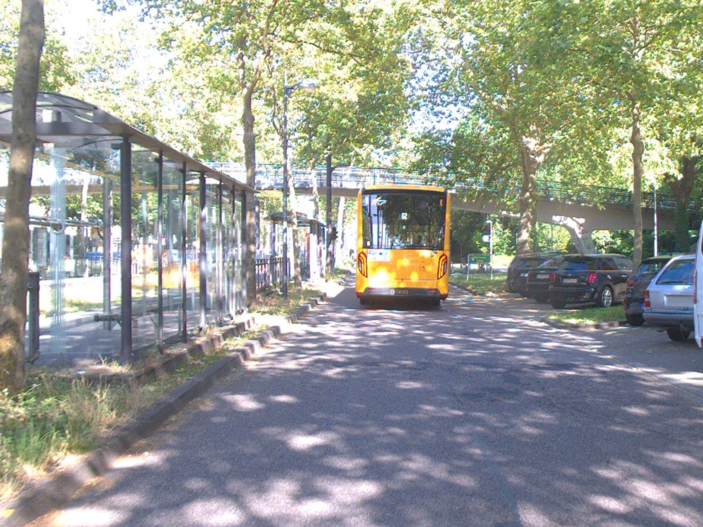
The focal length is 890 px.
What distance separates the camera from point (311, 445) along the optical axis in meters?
7.17

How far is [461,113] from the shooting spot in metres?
44.8

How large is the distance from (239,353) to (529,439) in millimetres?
5838

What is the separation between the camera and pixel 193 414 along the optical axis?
28.2 ft

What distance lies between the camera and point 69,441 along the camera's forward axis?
6365mm

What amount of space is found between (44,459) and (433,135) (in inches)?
1532

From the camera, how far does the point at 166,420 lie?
8.02 metres

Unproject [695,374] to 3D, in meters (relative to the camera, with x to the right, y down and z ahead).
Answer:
(4.44, 1.37, 11.24)

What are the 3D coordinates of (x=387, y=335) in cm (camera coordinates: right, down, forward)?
(68, 131, 1686)

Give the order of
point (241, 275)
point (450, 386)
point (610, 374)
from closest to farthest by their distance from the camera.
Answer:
point (450, 386) < point (610, 374) < point (241, 275)

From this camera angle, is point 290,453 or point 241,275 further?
point 241,275

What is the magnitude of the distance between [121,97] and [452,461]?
136 feet

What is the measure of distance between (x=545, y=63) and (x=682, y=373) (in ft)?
31.4

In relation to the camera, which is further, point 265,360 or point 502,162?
point 502,162

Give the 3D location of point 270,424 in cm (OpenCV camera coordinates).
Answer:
(-72, 138, 814)

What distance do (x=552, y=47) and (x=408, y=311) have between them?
8.32m

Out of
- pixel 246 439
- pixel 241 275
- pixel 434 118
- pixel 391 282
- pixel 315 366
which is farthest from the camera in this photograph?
pixel 434 118

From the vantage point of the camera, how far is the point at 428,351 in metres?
14.4

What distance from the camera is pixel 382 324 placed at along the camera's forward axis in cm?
1980

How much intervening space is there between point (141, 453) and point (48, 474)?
125 centimetres

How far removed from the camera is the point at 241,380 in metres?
11.0

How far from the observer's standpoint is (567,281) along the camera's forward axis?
2361cm

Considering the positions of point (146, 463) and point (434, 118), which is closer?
point (146, 463)
